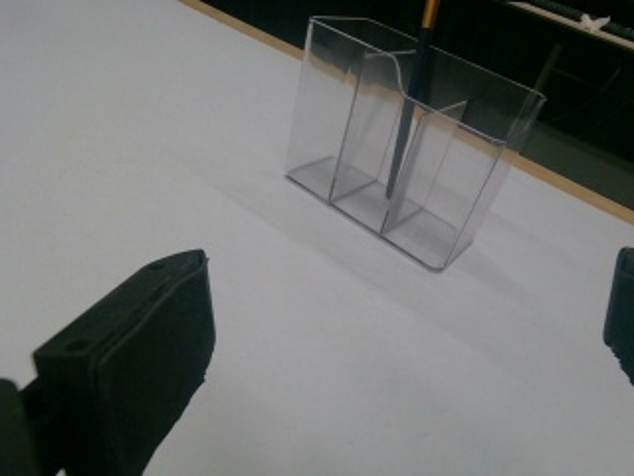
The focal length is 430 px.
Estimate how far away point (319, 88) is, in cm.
25.0
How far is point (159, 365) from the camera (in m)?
0.068
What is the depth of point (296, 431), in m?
0.158
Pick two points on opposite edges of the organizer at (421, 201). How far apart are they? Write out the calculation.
Actual size ≈ 11.6 cm
Edge pixels: (349, 217), (433, 48)
Size in the image = √((433 - 349)² + (217 - 48)²) = 189 px
